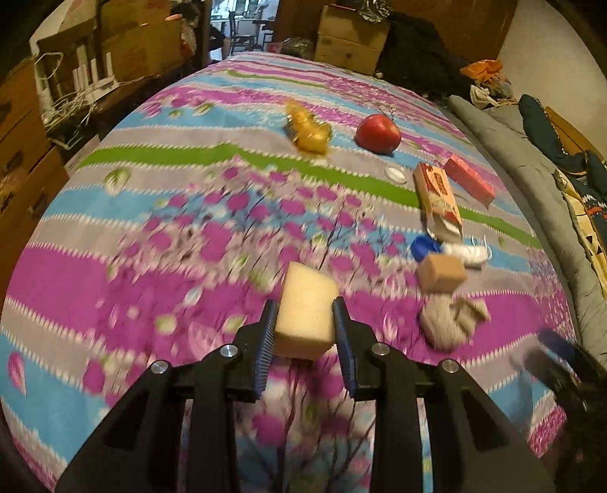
Please compute the straight-line distance between the flowered bedsheet @ (189,212) and the pale yellow sponge block @ (306,303). Tell me briefly.
=> I get 0.155 m.
Let me know the depth of the point at (435,347). Tell me briefly.
=> About 0.168 m.
Depth estimate for the point at (144,233), please. Tell me briefly.
=> Close to 0.177 m.
how far apart the point at (288,239) and the point at (435,347)
Tell me briefly.
=> Estimated: 0.162 m.
distance from camera to the pale yellow sponge block @ (306,303)? Tell me briefly.
=> About 0.114 m from the camera.
How far is the flowered bedsheet @ (189,212) from where the picture was taken? Tell me briefly.
=> Roughly 0.201 m.
From this vantage point, how far off is the point at (230,137)? Tell me briefly.
=> 0.287 m or so.
What's the z-distance of the point at (172,213) from the camera? Tell me briefly.
=> Roughly 0.197 m.
